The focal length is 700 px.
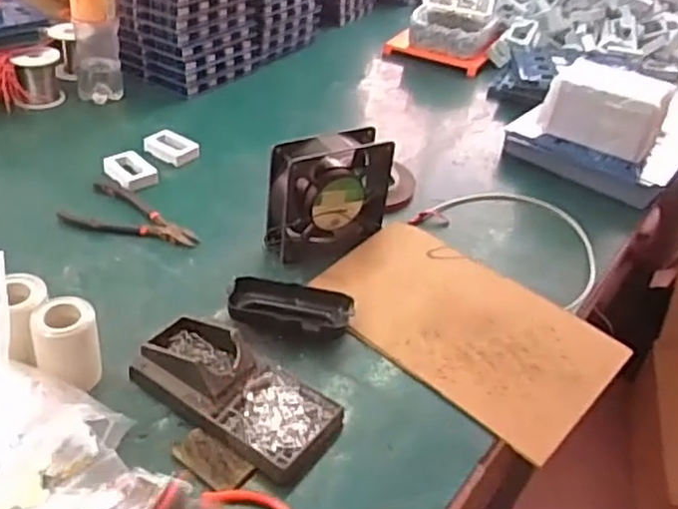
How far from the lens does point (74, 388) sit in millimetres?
526

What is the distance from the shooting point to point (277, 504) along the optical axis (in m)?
0.49

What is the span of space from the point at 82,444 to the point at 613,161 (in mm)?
703

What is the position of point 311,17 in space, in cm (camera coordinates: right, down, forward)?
(-4.7, -41.1, 120.0)

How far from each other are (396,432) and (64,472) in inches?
9.72

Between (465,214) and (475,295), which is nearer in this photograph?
(475,295)

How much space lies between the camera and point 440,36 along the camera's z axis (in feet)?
3.82

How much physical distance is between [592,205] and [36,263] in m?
0.66

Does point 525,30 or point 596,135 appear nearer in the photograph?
point 596,135

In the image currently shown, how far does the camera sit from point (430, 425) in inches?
22.20

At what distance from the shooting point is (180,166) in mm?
847

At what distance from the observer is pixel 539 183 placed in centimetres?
93.2

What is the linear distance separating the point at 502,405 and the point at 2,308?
0.40 m

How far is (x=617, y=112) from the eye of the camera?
85.3 cm

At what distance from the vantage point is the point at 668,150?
3.534 feet

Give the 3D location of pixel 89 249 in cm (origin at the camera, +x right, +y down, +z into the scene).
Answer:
(-25.4, -0.5, 70.0)

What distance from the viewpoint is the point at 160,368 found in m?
0.56

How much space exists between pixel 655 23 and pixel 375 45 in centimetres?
48.6

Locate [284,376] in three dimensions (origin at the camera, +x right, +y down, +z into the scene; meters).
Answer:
(-0.045, 0.099, 0.577)

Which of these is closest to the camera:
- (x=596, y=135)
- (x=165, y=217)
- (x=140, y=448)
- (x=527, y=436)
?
(x=140, y=448)

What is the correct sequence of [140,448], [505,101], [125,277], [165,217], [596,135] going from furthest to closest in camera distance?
[505,101], [596,135], [165,217], [125,277], [140,448]

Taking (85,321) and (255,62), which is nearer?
(85,321)

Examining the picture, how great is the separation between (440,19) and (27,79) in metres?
0.65
